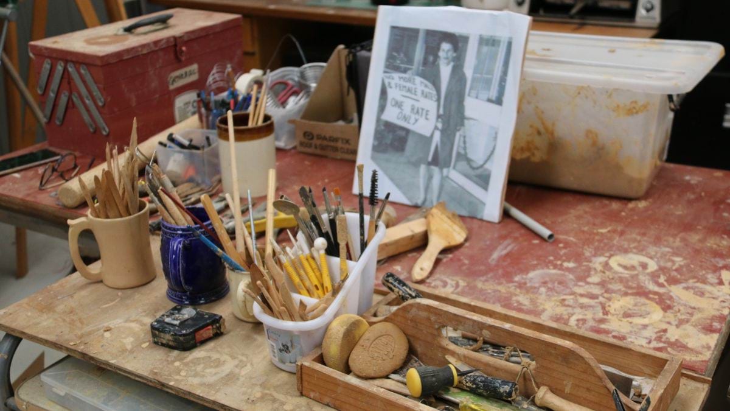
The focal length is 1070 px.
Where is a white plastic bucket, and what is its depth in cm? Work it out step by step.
Pixel: (344, 304)
Edges: (272, 362), (384, 226)
Apparent size = √((384 - 272)² + (362 - 226)²) = 176 px
Actual size ≈ 25.3 cm
Depth = focal length · actual size / apparent size = 1070 · 25.3 / 176 = 153.8 cm
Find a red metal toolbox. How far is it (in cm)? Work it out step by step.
Pixel: (129, 76)
Edges: (43, 109), (241, 32)
Apparent size = √((241 - 43)² + (109 - 32)²) = 212 px
Actual size ≈ 44.0 cm
Depth = focal length · actual size / apparent size = 1070 · 44.0 / 212 = 222.1 cm
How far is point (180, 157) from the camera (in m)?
2.030
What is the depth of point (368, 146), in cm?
205.0
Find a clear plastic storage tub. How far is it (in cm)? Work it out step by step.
Pixel: (601, 109)
Edges: (510, 167), (715, 43)
Apparent size = √((715 - 510)² + (167 - 43)²) = 240 px
Actual size ≈ 44.9 cm
Depth = focal length · actual size / apparent size = 1070 · 44.9 / 240 = 200.2 cm
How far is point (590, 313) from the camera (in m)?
1.665
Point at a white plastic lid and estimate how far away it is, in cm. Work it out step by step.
Pixel: (619, 62)
Edges: (525, 58), (714, 65)
Apparent size = √((714 - 525)² + (65 - 58)²) = 189 px
Actual size ≈ 35.5 cm
Depth = focal length · actual size / apparent size = 1070 · 35.5 / 189 = 201.0 cm
